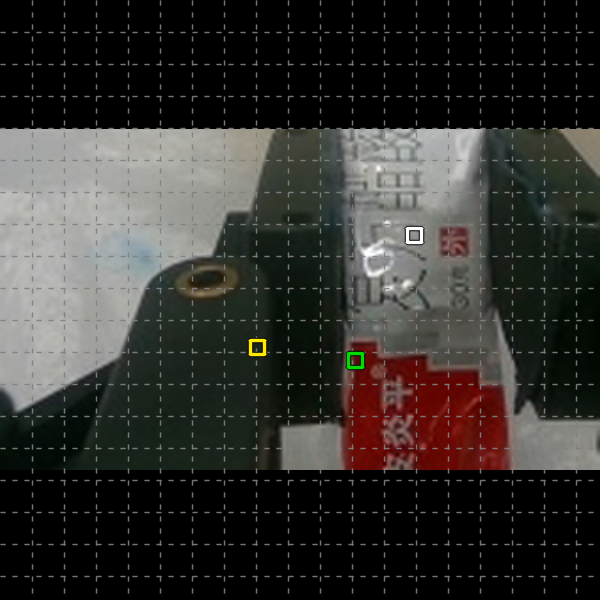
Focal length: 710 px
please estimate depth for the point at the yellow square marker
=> ~0.070 meters.
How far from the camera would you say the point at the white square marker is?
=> ~0.095 meters.
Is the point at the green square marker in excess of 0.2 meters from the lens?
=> No.
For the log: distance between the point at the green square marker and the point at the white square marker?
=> ~0.018 meters.
